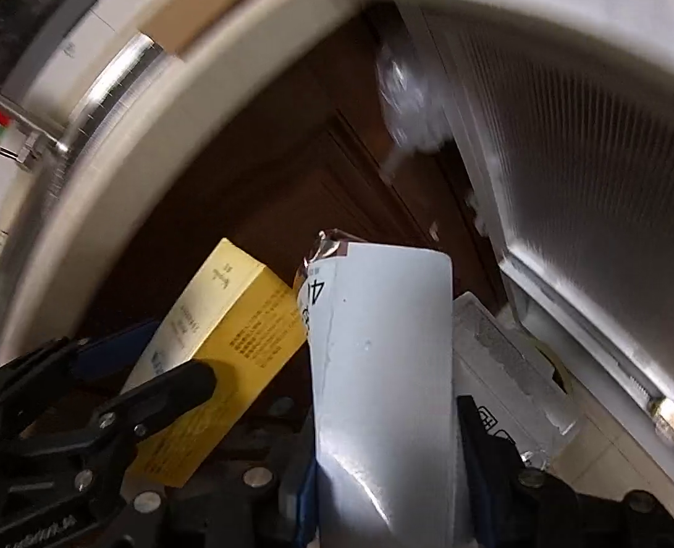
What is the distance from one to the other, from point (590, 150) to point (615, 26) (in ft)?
0.326

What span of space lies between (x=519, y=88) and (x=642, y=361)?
265mm

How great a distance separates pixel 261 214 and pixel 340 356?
21.5 centimetres

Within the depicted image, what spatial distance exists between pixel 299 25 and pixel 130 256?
0.187m

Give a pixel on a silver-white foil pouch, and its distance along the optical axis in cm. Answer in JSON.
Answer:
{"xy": [385, 388], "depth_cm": 9.4}

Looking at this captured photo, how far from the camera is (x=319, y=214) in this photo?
334 millimetres

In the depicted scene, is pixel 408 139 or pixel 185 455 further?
pixel 408 139

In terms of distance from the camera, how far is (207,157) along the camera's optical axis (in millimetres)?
231

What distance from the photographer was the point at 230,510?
66mm

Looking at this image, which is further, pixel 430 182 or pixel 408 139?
pixel 430 182

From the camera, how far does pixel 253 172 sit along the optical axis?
264mm

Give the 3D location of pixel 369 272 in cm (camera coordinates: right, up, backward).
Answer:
(0.9, 0.0, -11.1)

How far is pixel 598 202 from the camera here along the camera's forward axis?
7.10 inches

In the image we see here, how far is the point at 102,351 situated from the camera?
170mm

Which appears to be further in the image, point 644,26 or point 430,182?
point 430,182

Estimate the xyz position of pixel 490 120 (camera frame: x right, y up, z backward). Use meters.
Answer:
(0.098, 0.104, -0.223)

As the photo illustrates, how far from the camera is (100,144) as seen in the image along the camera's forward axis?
0.243 meters

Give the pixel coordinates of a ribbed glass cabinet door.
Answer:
(669, 228)

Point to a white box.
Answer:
(508,370)

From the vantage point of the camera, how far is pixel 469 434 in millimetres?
92
